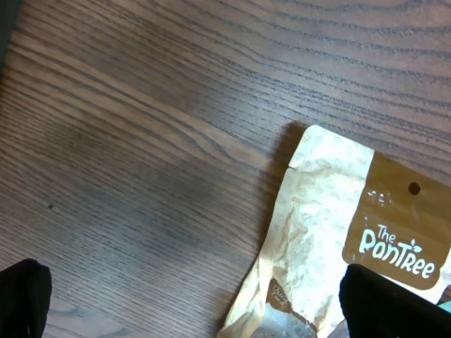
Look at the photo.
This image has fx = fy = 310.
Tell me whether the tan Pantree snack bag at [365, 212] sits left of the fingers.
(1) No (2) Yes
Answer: 1
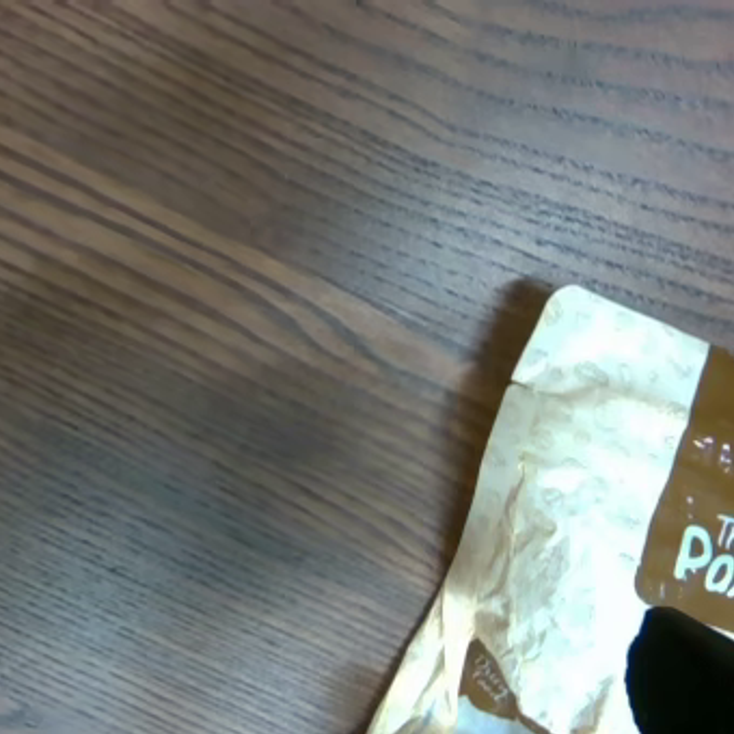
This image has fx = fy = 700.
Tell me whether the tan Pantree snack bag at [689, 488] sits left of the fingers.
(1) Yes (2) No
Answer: 2
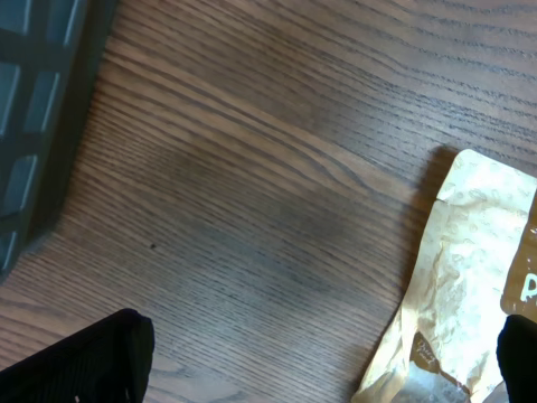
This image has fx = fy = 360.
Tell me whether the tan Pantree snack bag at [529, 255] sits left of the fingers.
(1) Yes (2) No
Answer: 2
